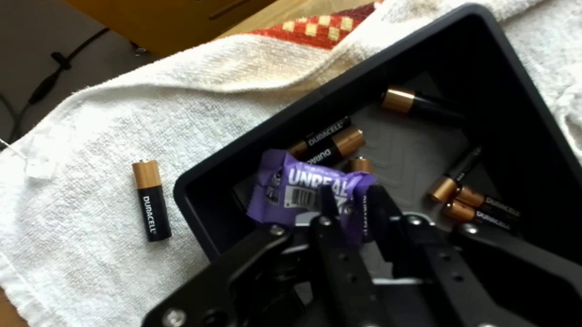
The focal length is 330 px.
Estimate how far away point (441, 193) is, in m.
0.19
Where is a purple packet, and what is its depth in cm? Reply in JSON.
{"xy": [295, 195], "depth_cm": 16.6}
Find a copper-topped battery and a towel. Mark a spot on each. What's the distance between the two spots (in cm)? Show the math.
Copper-topped battery: at (152, 200), depth ≈ 19.5 cm
Towel: at (204, 117), depth ≈ 20.3 cm
Difference across the image ≈ 5.7 cm
Depth difference = 20.3 - 19.5 = 0.8 cm
Distance = √(difference across the image² + depth difference²) = √(5.7² + 0.8²) = 5.8 cm
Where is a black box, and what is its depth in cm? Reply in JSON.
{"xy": [477, 55], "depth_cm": 16.0}
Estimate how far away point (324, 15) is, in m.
0.20
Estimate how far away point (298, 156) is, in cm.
19.2
